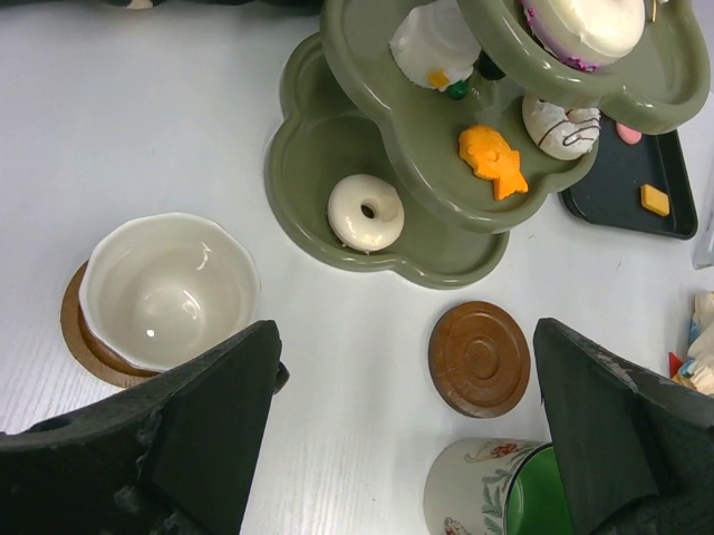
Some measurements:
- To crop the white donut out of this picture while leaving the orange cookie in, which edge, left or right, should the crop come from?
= left
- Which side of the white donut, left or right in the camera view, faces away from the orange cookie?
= left
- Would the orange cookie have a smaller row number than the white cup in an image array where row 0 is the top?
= yes
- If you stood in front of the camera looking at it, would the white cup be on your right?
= yes
